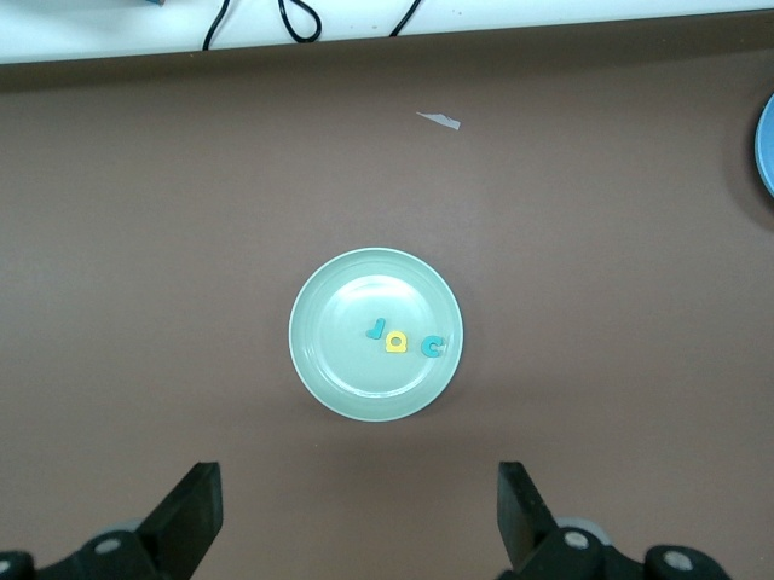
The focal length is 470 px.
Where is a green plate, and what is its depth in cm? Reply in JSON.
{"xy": [375, 332], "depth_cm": 54.6}
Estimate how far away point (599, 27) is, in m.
0.556
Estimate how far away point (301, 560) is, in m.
0.551
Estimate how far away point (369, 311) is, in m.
0.550
